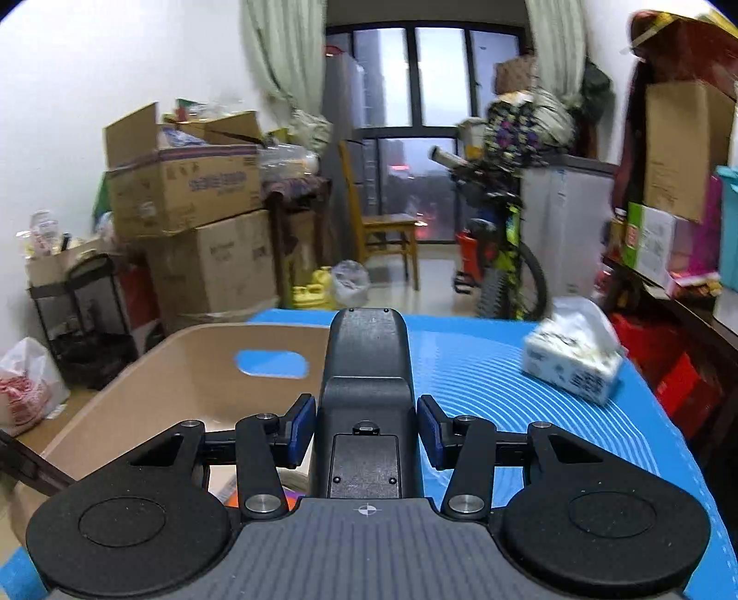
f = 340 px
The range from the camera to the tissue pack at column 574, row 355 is 1.2 ft.
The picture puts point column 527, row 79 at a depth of 5.5 ft.
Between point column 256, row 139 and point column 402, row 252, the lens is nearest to point column 256, row 139.
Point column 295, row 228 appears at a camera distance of 5.0 ft.
